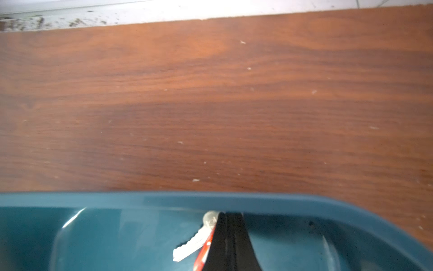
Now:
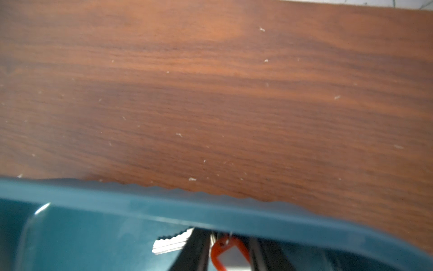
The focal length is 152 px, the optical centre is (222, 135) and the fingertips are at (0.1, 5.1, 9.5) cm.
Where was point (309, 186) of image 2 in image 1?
[299, 173]
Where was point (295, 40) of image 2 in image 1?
[272, 48]
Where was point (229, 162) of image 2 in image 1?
[226, 160]
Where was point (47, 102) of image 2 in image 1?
[65, 129]
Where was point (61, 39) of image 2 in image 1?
[72, 74]
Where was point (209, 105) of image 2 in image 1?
[204, 113]
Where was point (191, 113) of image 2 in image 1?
[189, 122]
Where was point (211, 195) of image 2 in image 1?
[213, 190]
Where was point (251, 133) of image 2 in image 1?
[243, 133]
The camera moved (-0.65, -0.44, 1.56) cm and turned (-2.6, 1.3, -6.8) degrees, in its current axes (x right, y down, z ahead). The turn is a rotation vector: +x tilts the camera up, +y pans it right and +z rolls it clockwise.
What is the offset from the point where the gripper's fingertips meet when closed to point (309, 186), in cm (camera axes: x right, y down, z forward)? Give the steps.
In image 1: (299, 173)
Lens distortion: small
Without the rotation = (299, 173) rotated by (2.6, -1.3, 6.8) degrees = (289, 174)
Parallax in x = 289 - 309 = -20 px
Pixels from centre = 289 - 222 = 67 px
Depth = (focal length * move right - pixels from centre * move ahead) / parallax = (152 * (-0.65) - 67 * 1.56) / (-20) = (-98.8 - 104.52) / (-20) = -203.32 / (-20) = 10.2 cm
Right of the camera ≈ 5.9 cm
Down from the camera ≈ 3.2 cm
From the fingertips = (right, down, depth) - fingertips = (5.9, 3.2, 10.2) - (0.1, 5.1, 9.5) = (5.8, -1.9, 0.7) cm
Would the fingertips close on that exact spot? no
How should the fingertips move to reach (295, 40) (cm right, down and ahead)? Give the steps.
In image 1: (272, 48)
Lens distortion: small
Without the rotation = (272, 48) rotated by (2.6, -1.3, 6.8) degrees = (280, 46)
Parallax in x = 280 - 295 = -15 px
Pixels from centre = 280 - 222 = 58 px
Depth = (focal length * move right - pixels from centre * move ahead) / parallax = (152 * (-0.65) - 58 * 1.56) / (-15) = (-98.8 - 90.48) / (-15) = -189.28 / (-15) = 12.6 cm
Right of the camera ≈ 6.0 cm
Down from the camera ≈ -7.4 cm
From the fingertips = (right, down, depth) - fingertips = (6.0, -7.4, 12.6) - (0.1, 5.1, 9.5) = (5.9, -12.5, 3.1) cm
Would the fingertips close on that exact spot? no
